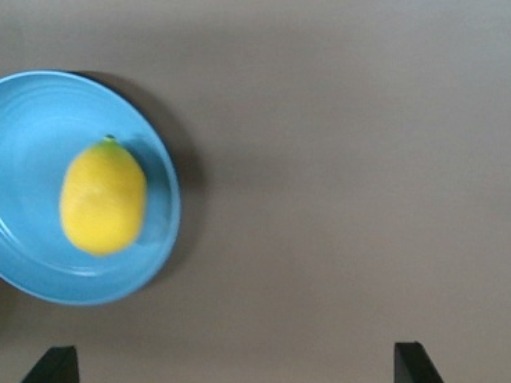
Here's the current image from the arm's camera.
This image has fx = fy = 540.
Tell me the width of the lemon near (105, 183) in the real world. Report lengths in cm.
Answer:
6.1 centimetres
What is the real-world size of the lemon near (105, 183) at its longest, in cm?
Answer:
8.7 centimetres
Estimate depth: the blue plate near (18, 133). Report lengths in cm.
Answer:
44.1 centimetres
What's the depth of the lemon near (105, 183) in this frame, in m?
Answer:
0.389 metres
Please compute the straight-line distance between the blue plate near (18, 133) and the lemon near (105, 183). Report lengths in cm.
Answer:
11.0 centimetres
